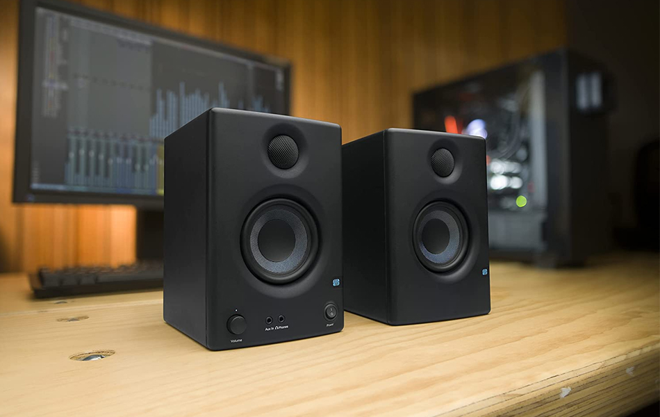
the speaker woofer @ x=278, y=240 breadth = 0.082 m
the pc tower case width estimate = 0.252 m
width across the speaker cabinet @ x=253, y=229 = 0.166 m
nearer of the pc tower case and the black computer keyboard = The black computer keyboard
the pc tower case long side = 0.421 m
